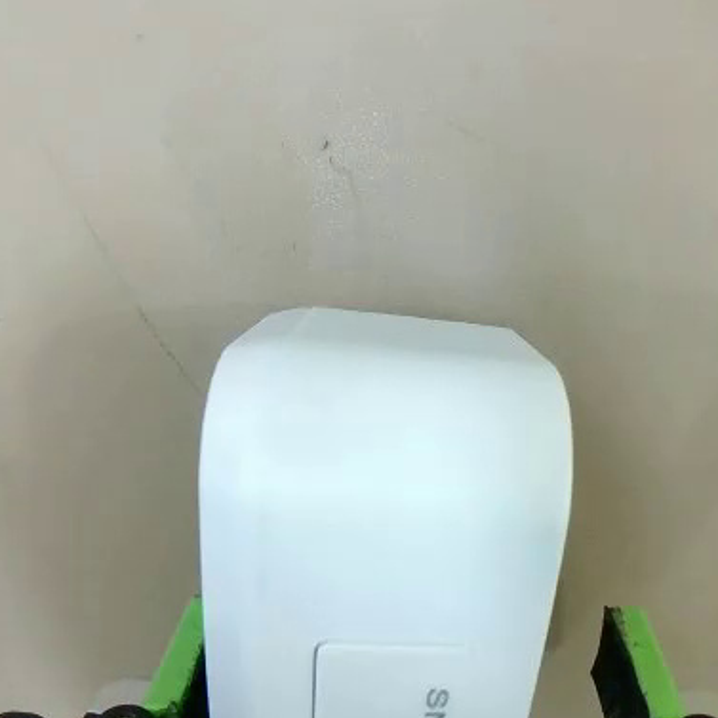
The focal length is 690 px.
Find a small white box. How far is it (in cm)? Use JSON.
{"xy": [383, 509], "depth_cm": 8.2}
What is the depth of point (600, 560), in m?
0.158
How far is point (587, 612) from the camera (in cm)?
16.2
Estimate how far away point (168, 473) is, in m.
0.165
